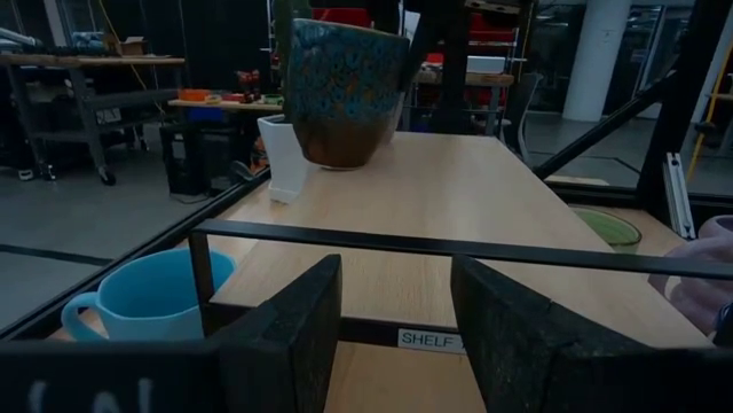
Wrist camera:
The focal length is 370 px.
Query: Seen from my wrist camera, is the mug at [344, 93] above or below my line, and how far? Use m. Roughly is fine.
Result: The TCP, moving up or down in the tool frame to center on the mug at [344, 93], needs to go 0.04 meters up.
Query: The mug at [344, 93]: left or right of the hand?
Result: To center on the mug at [344, 93], the arm must translate left.
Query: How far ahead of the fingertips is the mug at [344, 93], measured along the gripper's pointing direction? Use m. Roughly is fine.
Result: Only counting the approach direction, the mug at [344, 93] is forward of the fingertip plane by 0.21 meters.
